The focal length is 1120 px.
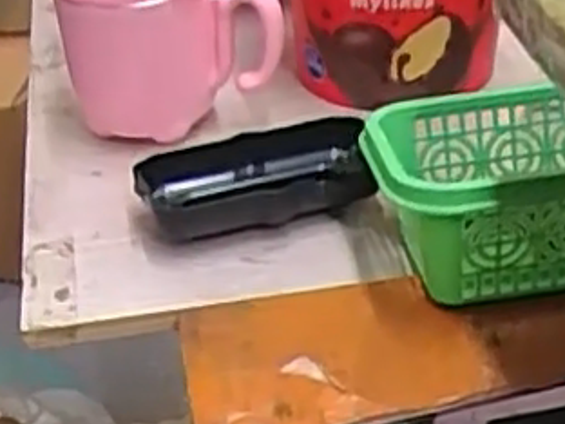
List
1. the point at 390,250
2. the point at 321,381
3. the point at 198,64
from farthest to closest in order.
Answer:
the point at 198,64
the point at 390,250
the point at 321,381

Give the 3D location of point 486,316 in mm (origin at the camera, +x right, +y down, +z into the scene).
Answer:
(78, 40, 434)

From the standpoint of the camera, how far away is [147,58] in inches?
21.33

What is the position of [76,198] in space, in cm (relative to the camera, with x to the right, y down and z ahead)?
(-9.9, -0.7, 53.6)

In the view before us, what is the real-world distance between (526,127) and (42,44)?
314 millimetres

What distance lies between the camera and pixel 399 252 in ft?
1.564

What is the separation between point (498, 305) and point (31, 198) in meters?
0.227

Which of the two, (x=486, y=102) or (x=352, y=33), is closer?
(x=486, y=102)

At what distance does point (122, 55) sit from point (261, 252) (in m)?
0.128

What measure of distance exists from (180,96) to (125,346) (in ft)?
3.298

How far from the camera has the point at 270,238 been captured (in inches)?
19.47

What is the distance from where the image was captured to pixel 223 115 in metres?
0.601

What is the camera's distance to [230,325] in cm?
44.5

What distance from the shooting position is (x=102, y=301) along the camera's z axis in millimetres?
461

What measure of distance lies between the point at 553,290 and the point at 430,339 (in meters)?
0.054

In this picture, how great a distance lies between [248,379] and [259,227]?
0.099m

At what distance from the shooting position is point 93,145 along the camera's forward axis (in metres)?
0.576

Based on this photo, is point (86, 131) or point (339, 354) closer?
point (339, 354)

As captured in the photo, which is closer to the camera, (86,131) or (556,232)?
(556,232)

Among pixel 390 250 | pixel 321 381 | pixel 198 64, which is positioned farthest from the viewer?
pixel 198 64

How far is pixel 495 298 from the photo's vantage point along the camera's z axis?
441mm

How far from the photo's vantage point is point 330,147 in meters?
0.526

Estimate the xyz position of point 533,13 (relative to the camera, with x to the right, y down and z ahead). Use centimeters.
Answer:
(8.2, -6.5, 36.9)
